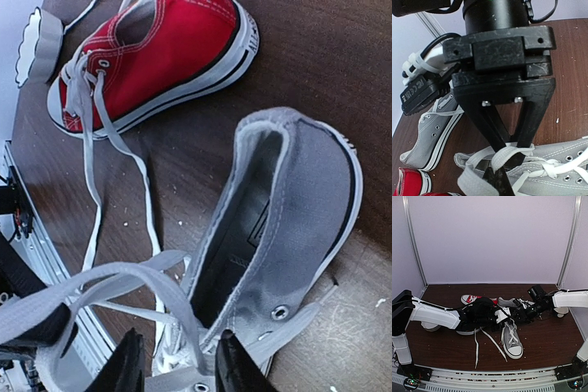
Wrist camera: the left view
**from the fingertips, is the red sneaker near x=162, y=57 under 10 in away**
yes

